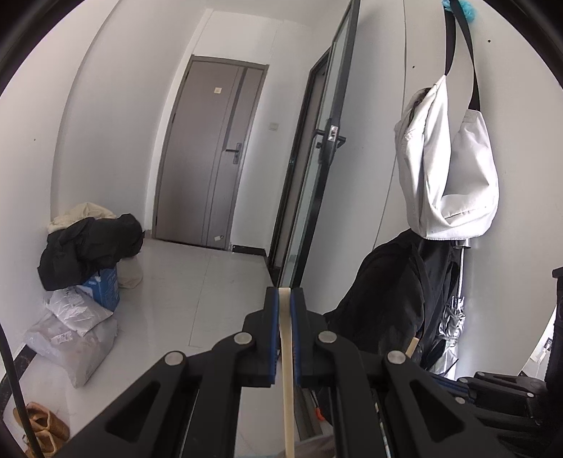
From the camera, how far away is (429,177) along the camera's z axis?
9.93 inches

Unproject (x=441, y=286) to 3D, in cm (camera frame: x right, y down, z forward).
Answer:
(25.9, 9.0, 28.3)

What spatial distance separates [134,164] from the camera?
4.837 ft

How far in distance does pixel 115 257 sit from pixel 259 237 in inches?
66.23

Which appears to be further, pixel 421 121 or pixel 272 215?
pixel 272 215

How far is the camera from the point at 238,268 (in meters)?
1.899

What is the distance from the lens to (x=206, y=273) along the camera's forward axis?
5.454 ft

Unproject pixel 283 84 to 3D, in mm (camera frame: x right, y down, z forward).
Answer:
(18, -1509, 1962)

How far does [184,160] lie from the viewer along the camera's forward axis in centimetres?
199.5

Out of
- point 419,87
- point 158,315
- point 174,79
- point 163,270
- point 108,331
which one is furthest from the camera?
point 174,79

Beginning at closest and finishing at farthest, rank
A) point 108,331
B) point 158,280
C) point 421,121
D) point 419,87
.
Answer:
point 421,121 < point 419,87 < point 108,331 < point 158,280

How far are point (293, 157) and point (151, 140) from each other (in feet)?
4.438

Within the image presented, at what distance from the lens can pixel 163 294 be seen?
1204mm

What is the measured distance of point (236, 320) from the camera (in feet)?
3.840

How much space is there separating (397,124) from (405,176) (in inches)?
5.50

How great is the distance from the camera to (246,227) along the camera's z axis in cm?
228.5

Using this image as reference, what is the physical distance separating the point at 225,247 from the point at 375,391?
7.614ft

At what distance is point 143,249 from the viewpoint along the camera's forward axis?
1745 mm

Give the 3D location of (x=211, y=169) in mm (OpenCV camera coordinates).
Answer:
(-695, -590, 2074)

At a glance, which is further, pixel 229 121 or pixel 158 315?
pixel 229 121

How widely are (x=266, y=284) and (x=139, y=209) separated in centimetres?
139.5

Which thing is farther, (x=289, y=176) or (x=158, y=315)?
(x=289, y=176)

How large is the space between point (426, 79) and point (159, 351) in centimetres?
139.8
